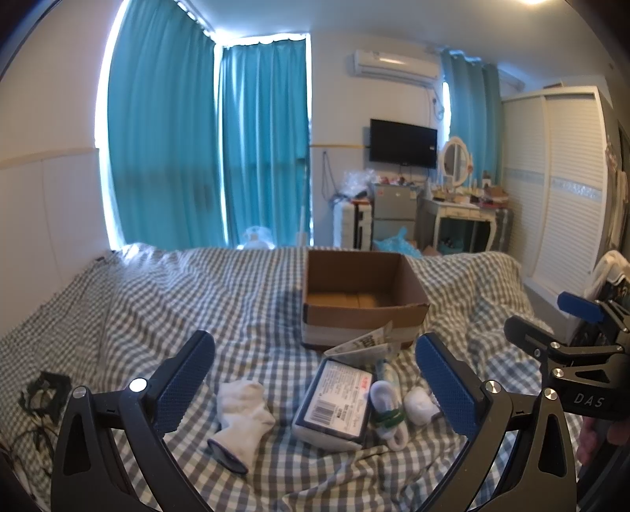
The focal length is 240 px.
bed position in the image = (157, 299)
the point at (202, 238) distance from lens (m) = 1.907
